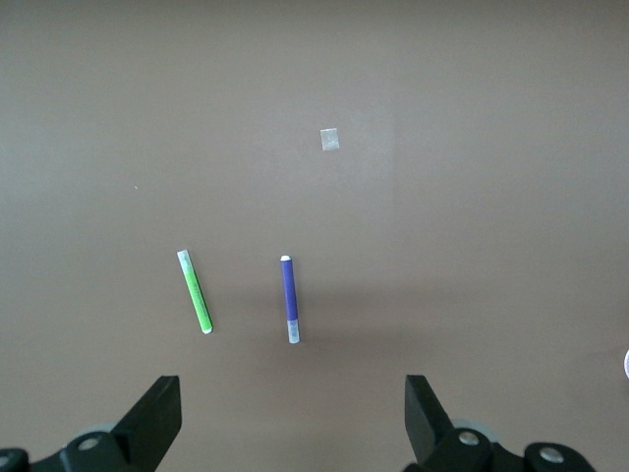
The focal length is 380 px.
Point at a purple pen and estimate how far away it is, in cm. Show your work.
Location: (287, 263)
Endpoints: (285, 255), (294, 342)
Size in pixels = √((294 - 285)² + (342 - 255)²) = 87 px
True size ≈ 13.3 cm
Distance = focal length · true size / size in pixels = 380 · 13.3 / 87 = 58.1 cm
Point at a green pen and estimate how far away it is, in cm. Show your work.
Location: (184, 258)
Endpoints: (182, 251), (209, 332)
Size in pixels = √((209 - 182)² + (332 - 251)²) = 85 px
True size ≈ 13.0 cm
Distance = focal length · true size / size in pixels = 380 · 13.0 / 85 = 58.1 cm
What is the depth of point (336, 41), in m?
0.529
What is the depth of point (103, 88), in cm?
56.1
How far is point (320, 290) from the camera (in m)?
0.565
